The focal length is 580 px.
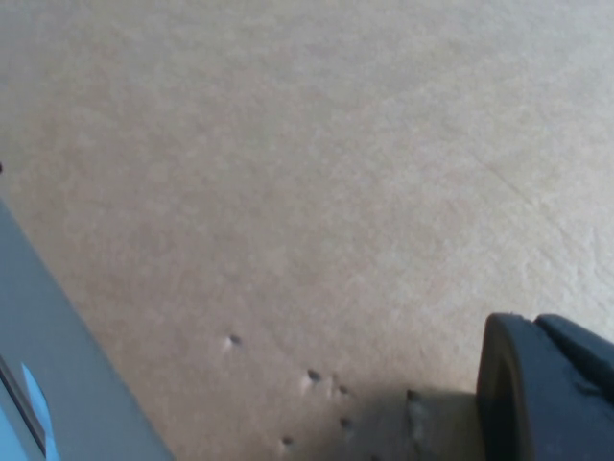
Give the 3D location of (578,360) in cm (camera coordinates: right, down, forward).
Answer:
(4.5, 2.0, 9.5)

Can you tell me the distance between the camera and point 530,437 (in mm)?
70

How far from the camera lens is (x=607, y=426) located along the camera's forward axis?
7.3cm

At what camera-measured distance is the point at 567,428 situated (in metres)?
0.073

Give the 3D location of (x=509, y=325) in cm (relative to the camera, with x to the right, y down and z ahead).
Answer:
(4.0, 1.7, 11.2)

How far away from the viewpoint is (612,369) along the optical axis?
90mm

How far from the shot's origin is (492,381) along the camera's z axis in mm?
106

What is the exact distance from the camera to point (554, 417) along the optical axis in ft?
0.249

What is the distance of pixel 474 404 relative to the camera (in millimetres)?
117

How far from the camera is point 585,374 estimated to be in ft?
0.297

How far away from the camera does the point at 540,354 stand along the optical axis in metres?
0.096
